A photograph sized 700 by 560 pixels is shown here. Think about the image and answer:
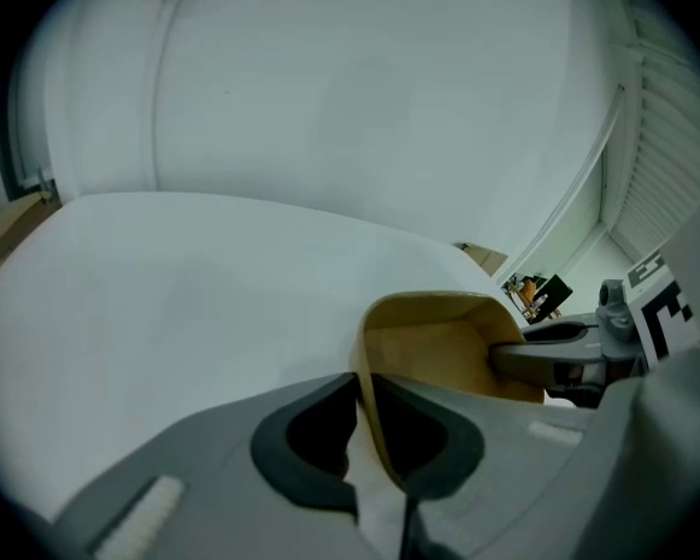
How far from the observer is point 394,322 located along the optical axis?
0.14 metres

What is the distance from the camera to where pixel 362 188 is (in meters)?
0.45

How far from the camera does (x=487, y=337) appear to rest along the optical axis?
14.8cm

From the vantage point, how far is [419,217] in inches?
22.23

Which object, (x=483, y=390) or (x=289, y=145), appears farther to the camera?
(x=289, y=145)

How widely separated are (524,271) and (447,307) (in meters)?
2.65

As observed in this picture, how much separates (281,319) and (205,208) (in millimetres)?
269

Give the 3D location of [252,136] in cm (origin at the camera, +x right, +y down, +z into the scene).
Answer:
(-20.5, -30.0, 30.0)

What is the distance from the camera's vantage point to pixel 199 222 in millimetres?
239

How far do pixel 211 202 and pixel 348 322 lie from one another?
1.099ft

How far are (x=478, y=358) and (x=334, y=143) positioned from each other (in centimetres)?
46.7

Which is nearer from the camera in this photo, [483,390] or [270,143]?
[483,390]

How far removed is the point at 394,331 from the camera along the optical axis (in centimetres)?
14.7

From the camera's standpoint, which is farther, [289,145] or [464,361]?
[289,145]

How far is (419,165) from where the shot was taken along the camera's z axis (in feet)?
1.43

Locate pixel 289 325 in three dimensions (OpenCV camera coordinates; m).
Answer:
(-0.059, 0.045, 0.172)

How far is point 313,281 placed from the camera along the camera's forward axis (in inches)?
8.90

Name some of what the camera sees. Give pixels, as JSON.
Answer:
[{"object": "white wall", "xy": [357, 95]}]
